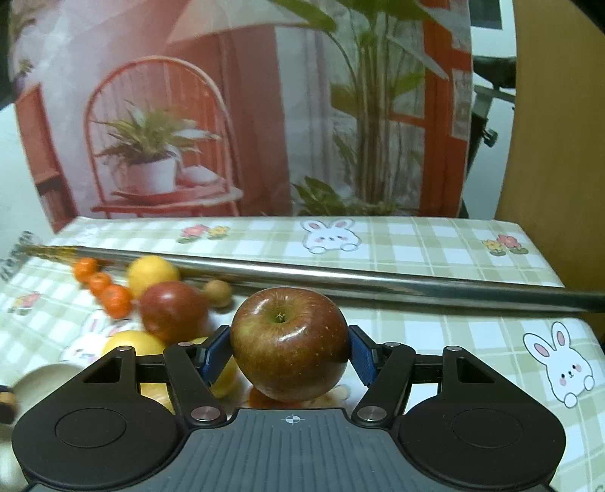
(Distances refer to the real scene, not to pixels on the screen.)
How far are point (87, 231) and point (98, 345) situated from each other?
0.34m

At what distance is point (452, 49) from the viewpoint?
35.0 centimetres

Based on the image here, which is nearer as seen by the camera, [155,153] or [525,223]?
[525,223]

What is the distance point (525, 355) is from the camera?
17.7 centimetres

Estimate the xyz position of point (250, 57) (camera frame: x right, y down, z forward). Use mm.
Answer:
(-73, -386, 420)

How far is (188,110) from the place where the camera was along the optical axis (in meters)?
0.49

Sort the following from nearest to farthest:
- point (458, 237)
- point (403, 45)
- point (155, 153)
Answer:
point (458, 237), point (403, 45), point (155, 153)

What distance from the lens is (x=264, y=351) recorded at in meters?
0.11

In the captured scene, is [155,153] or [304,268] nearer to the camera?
[304,268]

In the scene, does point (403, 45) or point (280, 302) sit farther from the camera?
point (403, 45)

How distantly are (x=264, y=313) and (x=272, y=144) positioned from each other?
0.48 meters

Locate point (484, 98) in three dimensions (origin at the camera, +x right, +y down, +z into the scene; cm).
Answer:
(53.2, -45.6, 53.9)

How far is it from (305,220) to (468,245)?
23.0 cm

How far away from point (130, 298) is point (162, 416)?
25.9cm

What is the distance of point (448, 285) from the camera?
22.7 centimetres

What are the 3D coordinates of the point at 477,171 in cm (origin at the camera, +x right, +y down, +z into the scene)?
(57.9, -29.1, 70.4)

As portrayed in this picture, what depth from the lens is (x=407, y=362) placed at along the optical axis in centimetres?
7.9

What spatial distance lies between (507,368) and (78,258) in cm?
54.1

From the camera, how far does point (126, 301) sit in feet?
0.86

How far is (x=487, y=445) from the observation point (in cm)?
3.8

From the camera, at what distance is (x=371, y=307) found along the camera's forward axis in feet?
0.83

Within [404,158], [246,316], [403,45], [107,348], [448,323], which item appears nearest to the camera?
[246,316]

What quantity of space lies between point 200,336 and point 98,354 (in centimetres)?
12.4
